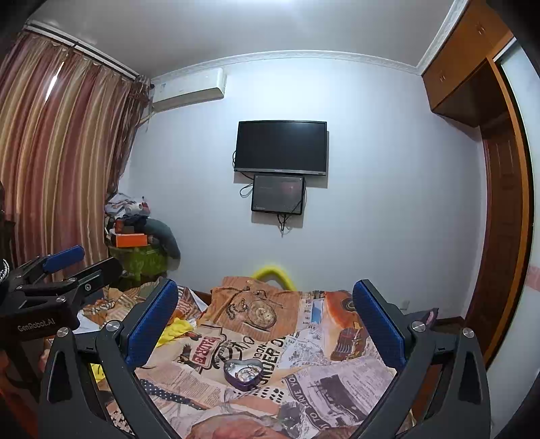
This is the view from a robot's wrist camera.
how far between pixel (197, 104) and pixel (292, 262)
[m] Around 1.742 m.
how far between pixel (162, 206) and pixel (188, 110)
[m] Around 1.014 m.
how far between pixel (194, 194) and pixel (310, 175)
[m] Around 1.030 m.
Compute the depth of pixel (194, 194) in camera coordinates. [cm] Estimated at 181.1 cm.
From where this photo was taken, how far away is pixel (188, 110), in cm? Somewhere near 179.5 cm.
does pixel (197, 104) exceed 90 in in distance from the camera No
